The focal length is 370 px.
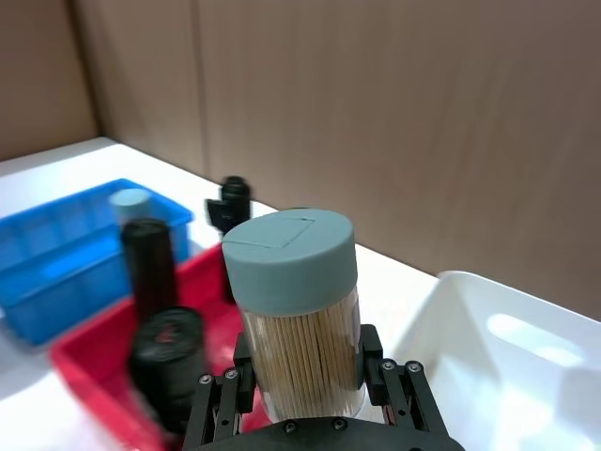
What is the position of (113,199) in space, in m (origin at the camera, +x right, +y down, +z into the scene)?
(-0.254, -0.036, 0.504)

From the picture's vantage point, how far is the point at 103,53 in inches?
30.42

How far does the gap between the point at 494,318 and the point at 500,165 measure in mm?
181

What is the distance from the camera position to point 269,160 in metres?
0.638

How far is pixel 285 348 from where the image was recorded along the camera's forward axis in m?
0.122

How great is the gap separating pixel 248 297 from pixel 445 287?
29.8cm

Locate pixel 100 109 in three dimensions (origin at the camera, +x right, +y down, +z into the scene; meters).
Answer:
(-0.474, -0.278, 0.875)

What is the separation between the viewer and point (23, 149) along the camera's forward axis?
30.91 inches

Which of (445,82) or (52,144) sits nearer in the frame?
(445,82)

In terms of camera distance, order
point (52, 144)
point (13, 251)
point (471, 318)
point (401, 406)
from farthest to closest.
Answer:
1. point (52, 144)
2. point (13, 251)
3. point (471, 318)
4. point (401, 406)

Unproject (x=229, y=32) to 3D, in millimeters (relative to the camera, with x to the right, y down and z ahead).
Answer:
(-108, -303, 574)

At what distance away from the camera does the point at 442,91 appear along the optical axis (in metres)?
0.433

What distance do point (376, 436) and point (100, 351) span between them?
12.95 inches

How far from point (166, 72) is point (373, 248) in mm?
501

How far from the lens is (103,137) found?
0.907m

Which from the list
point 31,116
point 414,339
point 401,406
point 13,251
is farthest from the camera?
point 31,116

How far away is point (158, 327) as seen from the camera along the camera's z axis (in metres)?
0.226

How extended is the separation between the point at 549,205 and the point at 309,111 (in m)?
0.336

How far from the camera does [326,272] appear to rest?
0.114m

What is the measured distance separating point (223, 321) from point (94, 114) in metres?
0.708

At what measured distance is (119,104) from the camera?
82.1 centimetres

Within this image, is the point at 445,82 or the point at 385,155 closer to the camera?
the point at 445,82

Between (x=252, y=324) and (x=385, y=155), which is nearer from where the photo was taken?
(x=252, y=324)
